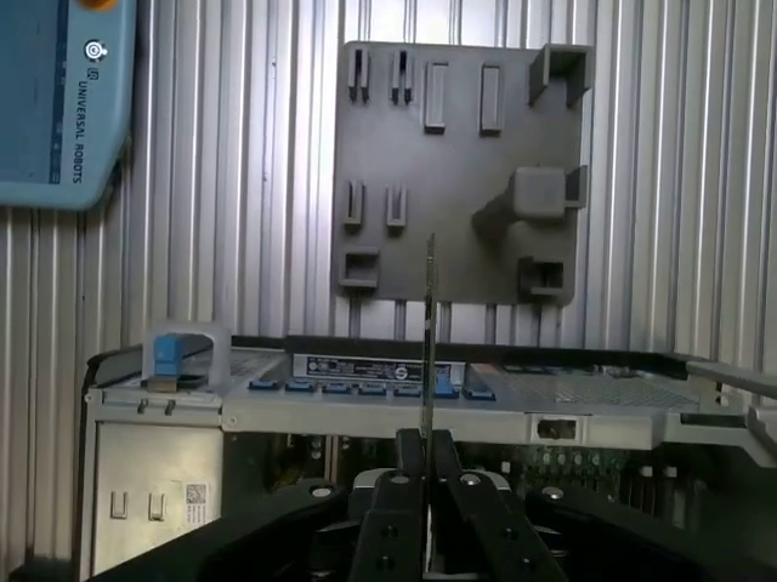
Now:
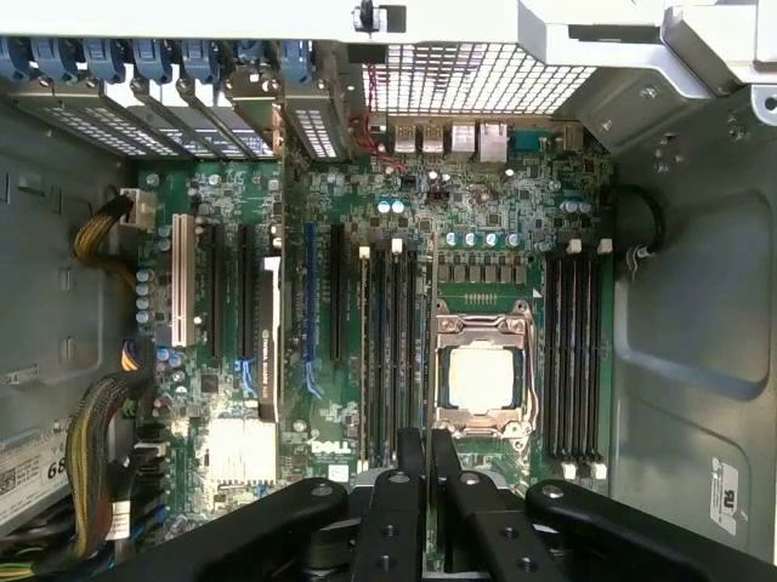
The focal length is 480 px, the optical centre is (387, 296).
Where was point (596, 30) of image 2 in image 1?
[699, 418]
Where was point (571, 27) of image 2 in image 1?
[682, 414]
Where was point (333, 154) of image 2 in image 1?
hidden
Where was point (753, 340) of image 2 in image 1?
out of view
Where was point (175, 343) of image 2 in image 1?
hidden
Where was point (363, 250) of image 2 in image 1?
hidden
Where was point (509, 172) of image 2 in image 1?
hidden
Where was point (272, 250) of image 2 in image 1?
hidden
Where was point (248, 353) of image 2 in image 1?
hidden
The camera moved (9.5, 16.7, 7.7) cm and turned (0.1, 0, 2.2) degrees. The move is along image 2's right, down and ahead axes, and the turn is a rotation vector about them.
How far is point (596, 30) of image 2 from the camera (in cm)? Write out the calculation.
Same point in image 1: (699, 418)
Lens distortion: small
Without the rotation = (699, 418) rotated by (-0.1, 0, -2.2) degrees = (704, 407)
Shift in y = 407 - 30 = 377 px
Pixels from centre = 407 - 296 = 111 px
Depth = (focal length × move down - pixels from centre × move ahead) / shift = (480 × 16.7 - 111 × 7.7) / 377 = (8016 - 854.7) / 377 = 7161.3 / 377 = 19.0 cm
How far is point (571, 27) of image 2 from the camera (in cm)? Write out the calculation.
Same point in image 1: (682, 414)
Lens distortion: small
Without the rotation = (682, 414) rotated by (-0.1, 0, -2.2) degrees = (686, 403)
Shift in y = 403 - 27 = 376 px
Pixels from centre = 403 - 296 = 107 px
Depth = (focal length × move down - pixels from centre × move ahead) / shift = (480 × 16.7 - 107 × 7.7) / 376 = (8016 - 823.9) / 376 = 7192.1 / 376 = 19.1 cm
